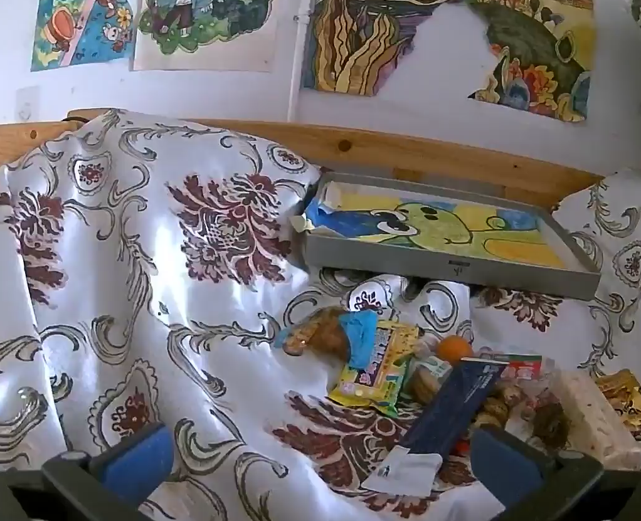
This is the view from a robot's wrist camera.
camera-to-spot at (633, 24) distance = 27 inches.
distance from camera to the spot at (473, 374) = 14 inches.
farther from lens, the spot at (227, 451) or the spot at (467, 212) = The spot at (467, 212).
deeper object, the spot at (347, 417) vs the spot at (545, 143) = The spot at (545, 143).
